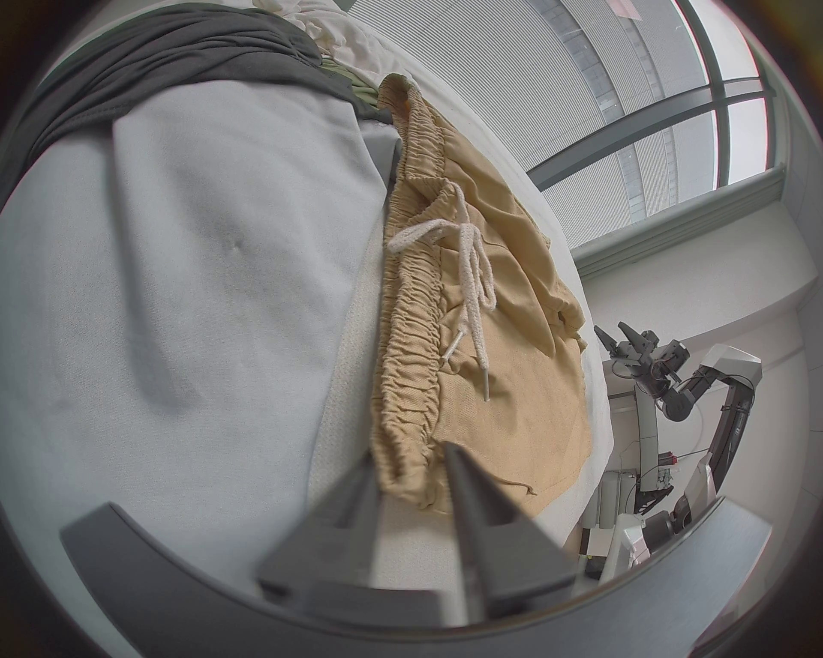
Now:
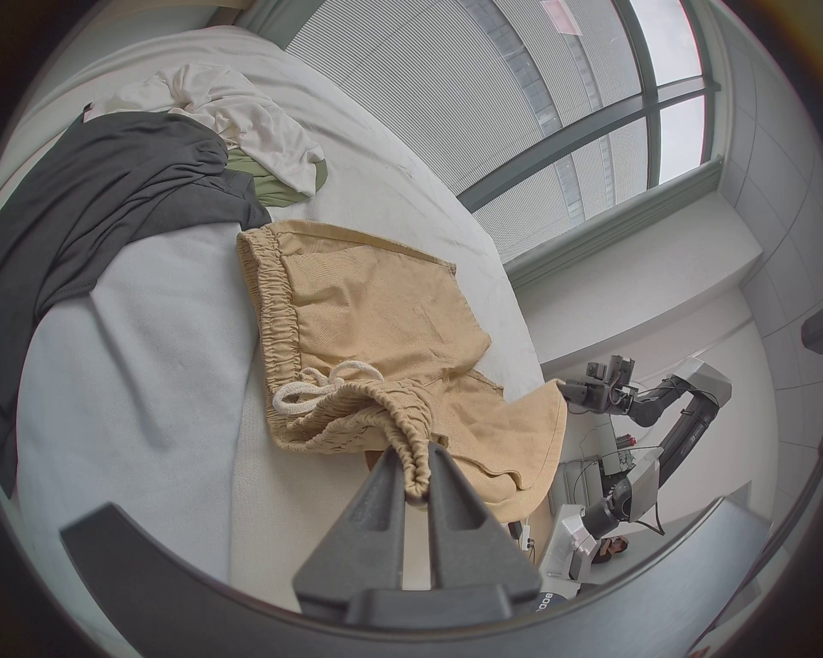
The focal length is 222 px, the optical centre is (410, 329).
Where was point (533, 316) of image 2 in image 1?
[594, 309]
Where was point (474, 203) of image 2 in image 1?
[544, 181]
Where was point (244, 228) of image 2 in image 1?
[354, 111]
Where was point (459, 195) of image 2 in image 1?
[527, 172]
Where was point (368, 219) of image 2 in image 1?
hidden
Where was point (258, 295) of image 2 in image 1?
moved
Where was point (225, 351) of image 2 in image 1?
[319, 244]
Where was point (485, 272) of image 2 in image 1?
[561, 251]
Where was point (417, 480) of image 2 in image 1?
on the gripper
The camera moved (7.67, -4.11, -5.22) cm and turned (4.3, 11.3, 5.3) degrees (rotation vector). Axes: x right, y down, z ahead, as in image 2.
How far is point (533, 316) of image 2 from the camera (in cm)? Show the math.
In image 1: (594, 309)
Lens distortion: too large to triangulate
Depth ~ 194.3 cm
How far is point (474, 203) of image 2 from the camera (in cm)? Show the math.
In image 1: (544, 181)
Lens distortion: too large to triangulate
Depth ~ 130.6 cm
